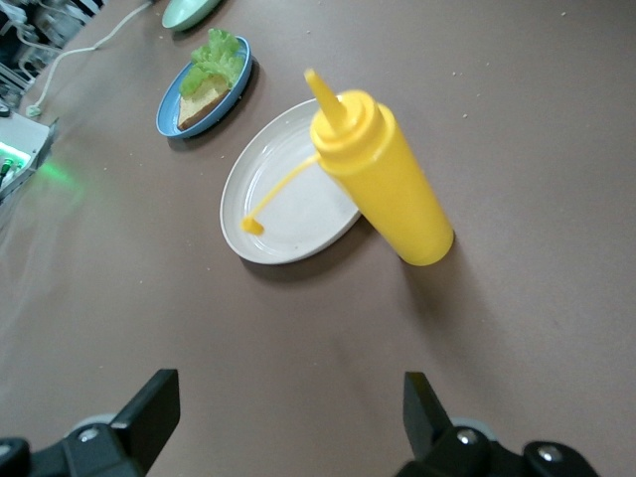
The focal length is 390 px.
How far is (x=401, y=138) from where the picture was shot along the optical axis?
206 millimetres

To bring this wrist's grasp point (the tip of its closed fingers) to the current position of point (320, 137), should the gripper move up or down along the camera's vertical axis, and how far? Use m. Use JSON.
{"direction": "up", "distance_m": 0.113}

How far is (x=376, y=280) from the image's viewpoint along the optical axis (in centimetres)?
31.9

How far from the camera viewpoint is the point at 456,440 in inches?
4.02

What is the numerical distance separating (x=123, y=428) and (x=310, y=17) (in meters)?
0.601

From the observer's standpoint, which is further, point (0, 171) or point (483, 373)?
point (0, 171)

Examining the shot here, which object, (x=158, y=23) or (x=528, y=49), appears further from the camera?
(x=158, y=23)

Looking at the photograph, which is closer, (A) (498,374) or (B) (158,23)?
(A) (498,374)

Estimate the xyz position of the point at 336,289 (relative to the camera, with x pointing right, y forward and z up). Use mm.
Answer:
(14, 336, -43)

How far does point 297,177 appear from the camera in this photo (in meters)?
0.418

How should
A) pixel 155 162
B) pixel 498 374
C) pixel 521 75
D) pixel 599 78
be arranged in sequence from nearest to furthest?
pixel 498 374
pixel 599 78
pixel 521 75
pixel 155 162

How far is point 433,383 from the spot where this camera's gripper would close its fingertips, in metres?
0.136

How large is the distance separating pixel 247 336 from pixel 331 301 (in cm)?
9.3

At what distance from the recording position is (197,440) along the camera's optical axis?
0.343m

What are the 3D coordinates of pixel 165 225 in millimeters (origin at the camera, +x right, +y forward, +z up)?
(-213, 528, 21)

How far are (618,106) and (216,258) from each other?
0.392 metres

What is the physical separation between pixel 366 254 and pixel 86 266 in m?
0.477

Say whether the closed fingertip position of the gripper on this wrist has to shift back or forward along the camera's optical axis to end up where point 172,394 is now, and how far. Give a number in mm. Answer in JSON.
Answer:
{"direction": "back", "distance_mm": 20}

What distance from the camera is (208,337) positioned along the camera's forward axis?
1.286ft

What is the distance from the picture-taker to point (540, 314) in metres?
0.244

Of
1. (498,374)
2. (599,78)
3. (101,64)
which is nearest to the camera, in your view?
(498,374)

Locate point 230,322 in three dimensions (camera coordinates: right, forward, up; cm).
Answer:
(-9.1, 38.5, -8.2)

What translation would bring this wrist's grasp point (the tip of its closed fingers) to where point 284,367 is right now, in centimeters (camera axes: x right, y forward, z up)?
(-2.0, 16.5, -4.9)

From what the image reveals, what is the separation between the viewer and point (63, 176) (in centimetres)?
82.7

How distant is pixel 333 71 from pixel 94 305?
0.452 metres

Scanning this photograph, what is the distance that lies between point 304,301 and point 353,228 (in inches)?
3.17

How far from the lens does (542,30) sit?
1.125ft
